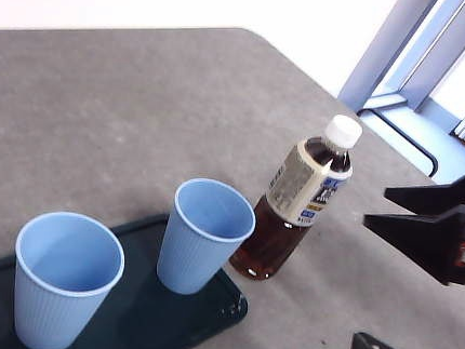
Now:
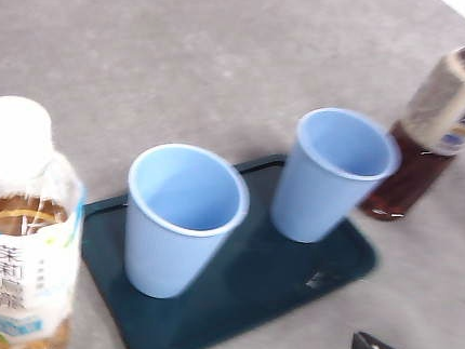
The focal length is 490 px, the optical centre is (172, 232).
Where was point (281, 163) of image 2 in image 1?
[166, 223]
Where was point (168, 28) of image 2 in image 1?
[64, 95]
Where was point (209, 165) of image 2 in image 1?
[92, 231]
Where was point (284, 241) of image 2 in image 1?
[167, 293]
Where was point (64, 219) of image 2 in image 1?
out of view
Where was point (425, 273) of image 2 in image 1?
[288, 318]
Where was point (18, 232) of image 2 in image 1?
out of view
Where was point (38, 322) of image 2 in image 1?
out of view
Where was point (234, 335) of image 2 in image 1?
out of view
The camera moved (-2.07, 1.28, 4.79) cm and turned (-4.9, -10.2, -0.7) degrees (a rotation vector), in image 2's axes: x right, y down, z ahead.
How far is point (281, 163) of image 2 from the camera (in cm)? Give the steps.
In image 1: (166, 223)
Lens distortion: small
With the camera's turn undone = (166, 223) rotated by (4.9, 10.2, 0.7) degrees = (255, 181)
Disparity in x = 255 - 281 = -26 px
Pixels from centre = 255 - 172 = 83 px
Depth = (focal length · move right - pixels from centre · move ahead) / disparity = (490 · (-2.07) - 83 · 4.79) / (-26) = (-1014.3 - 397.57) / (-26) = -1411.87 / (-26) = 54.3 cm
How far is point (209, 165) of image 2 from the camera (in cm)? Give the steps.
In image 1: (92, 231)
Lens distortion: small
With the camera's turn undone = (92, 231) rotated by (4.9, 10.2, 0.7) degrees = (180, 189)
Disparity in x = 180 - 209 = -29 px
Pixels from centre = 180 - 172 = 8 px
Depth = (focal length · move right - pixels from centre · move ahead) / disparity = (490 · (-2.07) - 8 · 4.79) / (-29) = (-1014.3 - 38.32) / (-29) = -1052.62 / (-29) = 36.3 cm
